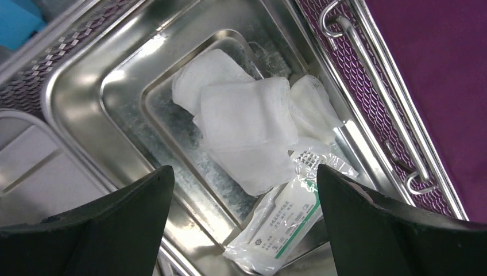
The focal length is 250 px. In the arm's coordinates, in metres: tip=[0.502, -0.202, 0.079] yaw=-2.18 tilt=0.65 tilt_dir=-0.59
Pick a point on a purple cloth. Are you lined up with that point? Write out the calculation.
Purple cloth: pixel (433, 31)
Where the gripper would land if lowered vertically: (245, 149)
Gap right in the picture ≈ 0.140 m
Gap up in the picture ≈ 0.086 m
Picture right, in the arm's axes = (cos(yaw), sin(yaw)) = (cos(-2.18), sin(-2.18)) = (-0.572, -0.820)
Picture up, in the arm's axes = (-sin(yaw), cos(yaw)) = (0.820, -0.572)
Move = gap right × picture right + gap up × picture up = 0.140 × (-0.572, -0.820) + 0.086 × (0.820, -0.572) = (-0.010, -0.164) m
Goal = tip + move = (0.502, -0.202) + (-0.010, -0.164) = (0.492, -0.366) m
Distance to move = √((-0.010)² + (-0.164)²) = 0.164 m
Lined up (within 0.02 m)? 0.164 ≥ 0.02, so no
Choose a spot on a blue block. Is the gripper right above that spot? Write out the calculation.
Blue block: pixel (20, 16)
Where the gripper would land if lowered vertically: (245, 149)
Gap right in the picture ≈ -0.151 m
Gap up in the picture ≈ 0.094 m
Picture right, in the arm's axes = (cos(yaw), sin(yaw)) = (cos(-2.18), sin(-2.18)) = (-0.572, -0.820)
Picture up, in the arm's axes = (-sin(yaw), cos(yaw)) = (0.820, -0.572)
Move = gap right × picture right + gap up × picture up = -0.151 × (-0.572, -0.820) + 0.094 × (0.820, -0.572) = (0.163, 0.070) m
Goal = tip + move = (0.502, -0.202) + (0.163, 0.070) = (0.665, -0.132) m
Distance to move = √(0.163² + 0.070²) = 0.177 m
Lined up (within 0.02 m)? 0.177 ≥ 0.02, so no
